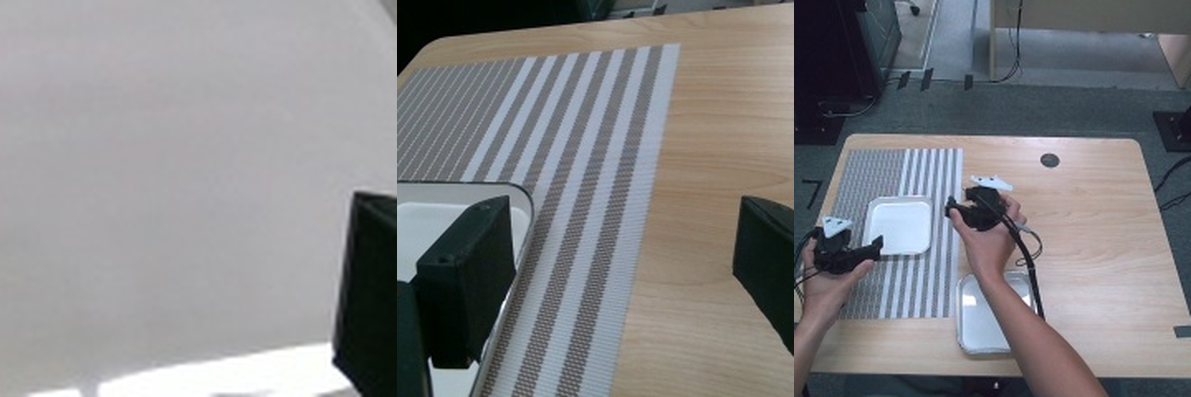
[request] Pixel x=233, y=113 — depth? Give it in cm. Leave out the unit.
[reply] 20.2
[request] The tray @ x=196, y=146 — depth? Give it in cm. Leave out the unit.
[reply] 19.4
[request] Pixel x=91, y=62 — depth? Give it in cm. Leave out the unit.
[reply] 20.1
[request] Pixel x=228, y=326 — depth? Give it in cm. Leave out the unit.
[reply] 17.0
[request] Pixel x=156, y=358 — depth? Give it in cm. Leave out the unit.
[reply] 16.2
